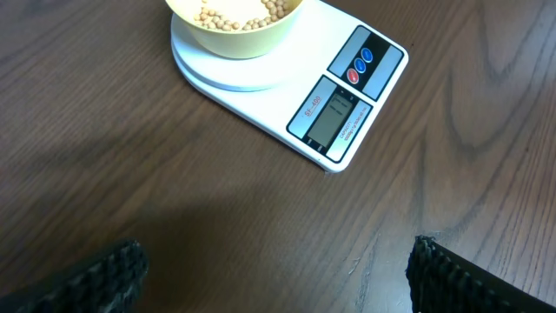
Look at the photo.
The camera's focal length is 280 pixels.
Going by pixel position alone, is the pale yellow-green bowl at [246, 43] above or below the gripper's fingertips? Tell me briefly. The pale yellow-green bowl at [246, 43] appears above the gripper's fingertips in the picture.
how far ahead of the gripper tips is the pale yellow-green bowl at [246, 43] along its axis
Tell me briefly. 161 millimeters.
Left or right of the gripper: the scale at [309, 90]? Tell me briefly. Right.
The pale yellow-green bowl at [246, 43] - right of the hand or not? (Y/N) N
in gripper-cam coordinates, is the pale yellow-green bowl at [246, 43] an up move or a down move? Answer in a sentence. Camera frame says up.
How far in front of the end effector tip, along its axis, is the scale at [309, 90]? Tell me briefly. 184 millimeters in the pointing direction.
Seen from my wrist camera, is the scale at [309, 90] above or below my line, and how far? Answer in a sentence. It's 13 millimeters up.
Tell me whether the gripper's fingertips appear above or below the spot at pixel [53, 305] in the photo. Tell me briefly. The gripper's fingertips appear above the spot at pixel [53, 305] in the photo.
